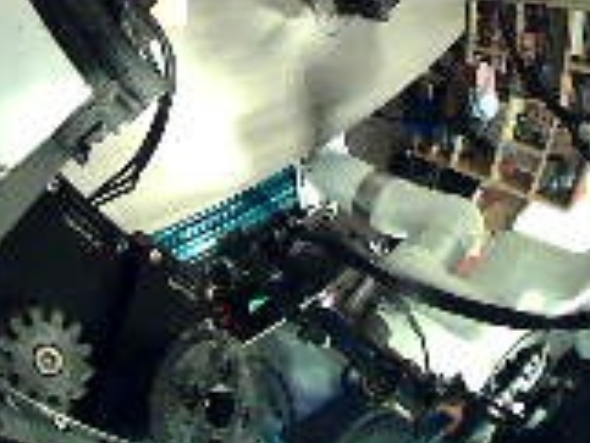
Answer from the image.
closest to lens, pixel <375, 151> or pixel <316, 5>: Pixel <316, 5>
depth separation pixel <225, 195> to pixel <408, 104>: 1803 millimeters
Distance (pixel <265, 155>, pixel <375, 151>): 1961 millimeters
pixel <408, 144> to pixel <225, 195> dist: 2535 millimeters
